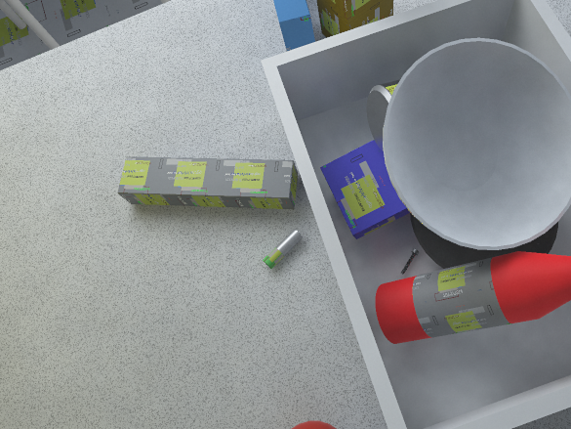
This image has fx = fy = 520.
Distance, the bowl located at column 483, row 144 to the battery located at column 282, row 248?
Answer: About 24.0 centimeters.
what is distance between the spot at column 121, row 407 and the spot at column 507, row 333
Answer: I'd say 40.7 centimeters.
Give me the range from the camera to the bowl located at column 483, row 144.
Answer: The depth is 49.1 centimeters.
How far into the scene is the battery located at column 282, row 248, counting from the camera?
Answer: Looks like 58.0 centimeters.
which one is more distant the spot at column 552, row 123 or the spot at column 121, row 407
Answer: The farther one is the spot at column 121, row 407.
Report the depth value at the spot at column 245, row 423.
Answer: Approximately 54.0 centimeters.
